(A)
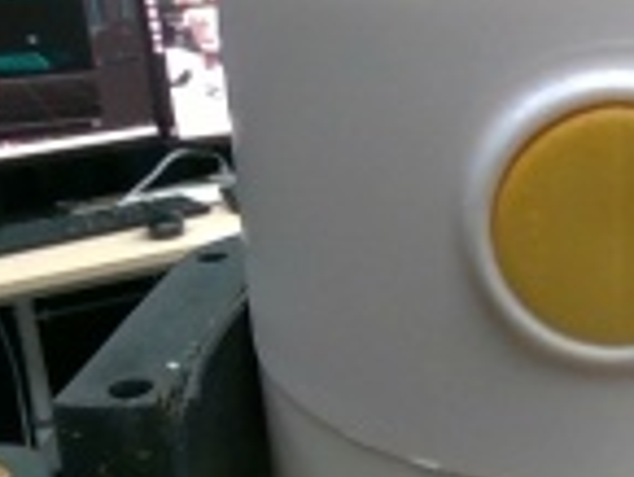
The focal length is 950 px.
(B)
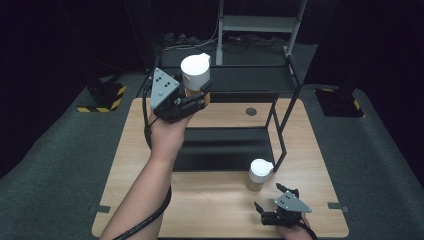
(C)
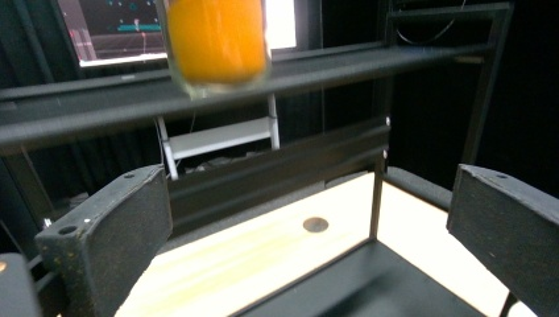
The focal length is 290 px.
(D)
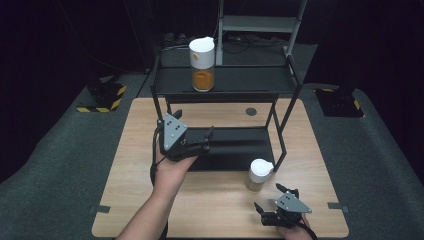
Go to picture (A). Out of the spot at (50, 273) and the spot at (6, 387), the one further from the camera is the spot at (6, 387).
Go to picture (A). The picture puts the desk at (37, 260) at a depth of 1.32 m.
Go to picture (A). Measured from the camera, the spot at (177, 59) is 1.57 m away.
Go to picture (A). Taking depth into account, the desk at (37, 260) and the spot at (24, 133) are 0.28 m apart.
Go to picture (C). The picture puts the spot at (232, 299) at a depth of 0.35 m.
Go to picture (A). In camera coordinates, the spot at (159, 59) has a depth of 1.56 m.
